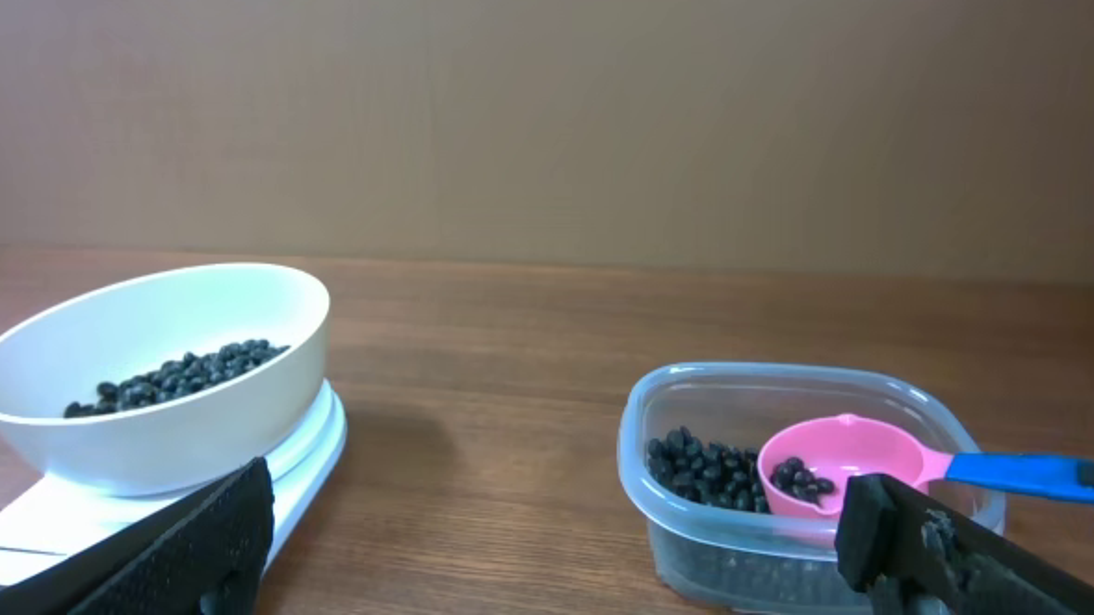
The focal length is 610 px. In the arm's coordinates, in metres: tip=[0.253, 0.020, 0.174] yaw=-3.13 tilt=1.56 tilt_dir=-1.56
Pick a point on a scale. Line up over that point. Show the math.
Scale: at (62, 515)
Going straight down, the gripper lands: below the picture
Error right in the picture: about -0.260 m
Error up in the picture: about 0.151 m
Picture right, in the arm's axes = (cos(yaw), sin(yaw)) = (cos(-3.13), sin(-3.13)) = (-1.000, -0.012)
Picture up, in the arm's axes = (-sin(yaw), cos(yaw)) = (0.012, -1.000)
Move = error right * picture right + error up * picture up = -0.260 * (-1.000, -0.012) + 0.151 * (0.012, -1.000) = (0.262, -0.148) m
Target = tip + move = (0.253, 0.020) + (0.262, -0.148) = (0.515, -0.128) m
Distance to move = sqrt(0.262^2 + (-0.148)^2) = 0.301 m
Already lined up (within 0.02 m)? 0.301 >= 0.02, so no
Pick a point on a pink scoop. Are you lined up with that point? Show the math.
Pink scoop: at (851, 446)
Going straight down, the gripper lands: below the picture
Error right in the picture: about 0.144 m
Error up in the picture: about 0.172 m
Picture right, in the arm's axes = (cos(yaw), sin(yaw)) = (cos(-3.13), sin(-3.13)) = (-1.000, -0.012)
Picture up, in the arm's axes = (-sin(yaw), cos(yaw)) = (0.012, -1.000)
Move = error right * picture right + error up * picture up = 0.144 * (-1.000, -0.012) + 0.172 * (0.012, -1.000) = (-0.142, -0.174) m
Target = tip + move = (0.253, 0.020) + (-0.142, -0.174) = (0.111, -0.154) m
Distance to move = sqrt((-0.142)^2 + (-0.174)^2) = 0.225 m
Lined up (within 0.02 m)? 0.225 >= 0.02, so no
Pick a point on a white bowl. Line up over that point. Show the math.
White bowl: at (166, 446)
Going straight down, the gripper lands: below the picture
Error right in the picture: about -0.180 m
Error up in the picture: about 0.137 m
Picture right, in the arm's axes = (cos(yaw), sin(yaw)) = (cos(-3.13), sin(-3.13)) = (-1.000, -0.012)
Picture up, in the arm's axes = (-sin(yaw), cos(yaw)) = (0.012, -1.000)
Move = error right * picture right + error up * picture up = -0.180 * (-1.000, -0.012) + 0.137 * (0.012, -1.000) = (0.182, -0.135) m
Target = tip + move = (0.253, 0.020) + (0.182, -0.135) = (0.435, -0.115) m
Distance to move = sqrt(0.182^2 + (-0.135)^2) = 0.227 m
Already lined up (within 0.02 m)? 0.227 >= 0.02, so no
